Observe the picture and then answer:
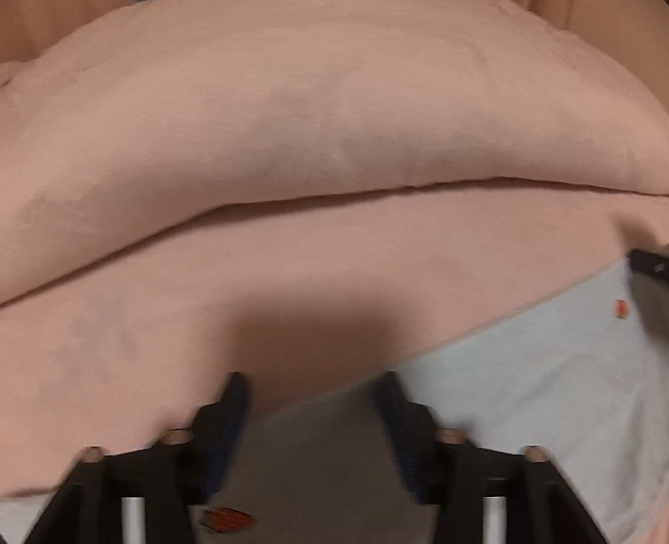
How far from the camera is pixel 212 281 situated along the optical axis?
14.9cm

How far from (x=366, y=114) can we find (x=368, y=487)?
162 mm

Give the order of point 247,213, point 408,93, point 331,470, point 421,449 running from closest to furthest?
point 421,449 → point 331,470 → point 408,93 → point 247,213

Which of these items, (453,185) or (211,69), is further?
(453,185)

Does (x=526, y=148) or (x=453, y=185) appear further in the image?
(x=453, y=185)

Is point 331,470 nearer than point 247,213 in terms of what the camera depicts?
Yes

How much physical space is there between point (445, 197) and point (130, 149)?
0.582 feet

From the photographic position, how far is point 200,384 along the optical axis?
12.1cm

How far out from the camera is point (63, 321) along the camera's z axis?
134 mm

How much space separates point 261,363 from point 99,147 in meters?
0.13

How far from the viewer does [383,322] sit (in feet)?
0.45

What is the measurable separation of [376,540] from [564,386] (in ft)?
0.39

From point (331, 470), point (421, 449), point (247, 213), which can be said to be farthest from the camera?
point (247, 213)

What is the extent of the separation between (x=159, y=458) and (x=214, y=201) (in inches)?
4.77

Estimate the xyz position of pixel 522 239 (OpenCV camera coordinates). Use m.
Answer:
(0.118, -0.023, 0.164)

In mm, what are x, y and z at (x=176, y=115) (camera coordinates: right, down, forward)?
(-71, -74, 114)

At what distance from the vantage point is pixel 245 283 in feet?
0.49

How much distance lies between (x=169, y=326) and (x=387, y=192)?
0.14 m

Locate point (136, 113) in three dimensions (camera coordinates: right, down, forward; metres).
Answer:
(-0.094, -0.081, 0.111)

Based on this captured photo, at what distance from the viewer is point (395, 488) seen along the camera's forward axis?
99 millimetres

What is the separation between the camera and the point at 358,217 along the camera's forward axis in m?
0.17

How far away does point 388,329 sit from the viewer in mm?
136

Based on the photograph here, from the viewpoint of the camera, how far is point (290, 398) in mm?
120
